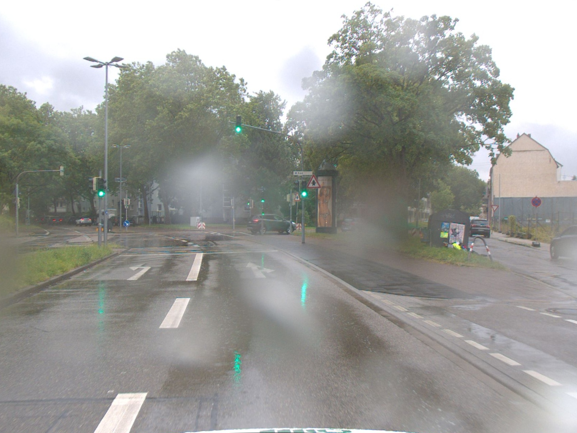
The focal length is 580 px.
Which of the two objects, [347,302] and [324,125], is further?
[324,125]

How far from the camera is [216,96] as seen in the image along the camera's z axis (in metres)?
67.6

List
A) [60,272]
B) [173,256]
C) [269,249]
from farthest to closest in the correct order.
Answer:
[269,249], [173,256], [60,272]

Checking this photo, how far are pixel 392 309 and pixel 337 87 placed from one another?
60.8 feet

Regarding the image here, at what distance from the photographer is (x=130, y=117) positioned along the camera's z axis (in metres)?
68.2

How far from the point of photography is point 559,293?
11.8 m

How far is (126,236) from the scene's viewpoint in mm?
57858

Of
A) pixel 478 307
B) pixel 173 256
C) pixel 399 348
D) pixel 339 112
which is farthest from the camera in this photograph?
pixel 339 112

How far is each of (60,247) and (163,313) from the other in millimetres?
12565

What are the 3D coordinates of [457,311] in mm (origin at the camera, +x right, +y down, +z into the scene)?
(2701, 1441, 9362)

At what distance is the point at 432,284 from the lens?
12914 mm

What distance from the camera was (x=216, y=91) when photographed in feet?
220

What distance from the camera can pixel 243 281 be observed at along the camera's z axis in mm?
13807

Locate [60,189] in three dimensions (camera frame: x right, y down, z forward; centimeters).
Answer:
(-2640, -302, 6695)

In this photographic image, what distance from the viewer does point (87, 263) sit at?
58.4 ft

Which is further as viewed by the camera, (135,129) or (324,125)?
(135,129)

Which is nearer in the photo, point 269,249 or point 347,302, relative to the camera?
point 347,302

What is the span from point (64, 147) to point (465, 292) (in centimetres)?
6384

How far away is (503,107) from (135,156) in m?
51.4

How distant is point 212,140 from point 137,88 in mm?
15949

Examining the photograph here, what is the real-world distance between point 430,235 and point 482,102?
22.5 ft

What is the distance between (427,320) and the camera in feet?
28.1

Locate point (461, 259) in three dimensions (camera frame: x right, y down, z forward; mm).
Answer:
(5224, 1226, 17733)
